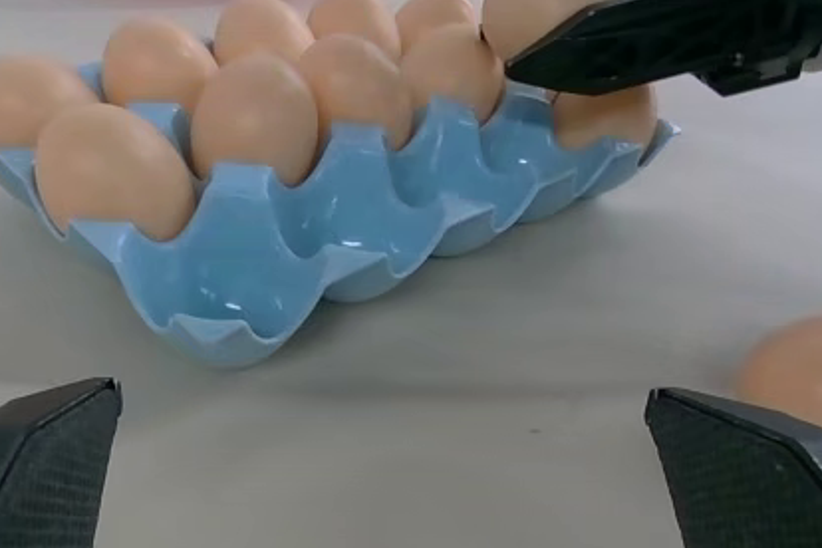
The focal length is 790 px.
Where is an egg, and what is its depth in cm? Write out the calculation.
Position in the image: (108, 167)
Edge pixels: (33, 160), (191, 179)
Span in the image = √((191 - 33)² + (179 - 160)²) = 159 px
Physical span ≈ 4.0 cm
Depth = focal length · physical span / span in the image = 790 · 4.0 / 159 = 19.9 cm
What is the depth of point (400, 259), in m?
0.216
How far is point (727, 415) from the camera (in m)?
0.086
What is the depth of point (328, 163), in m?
0.226
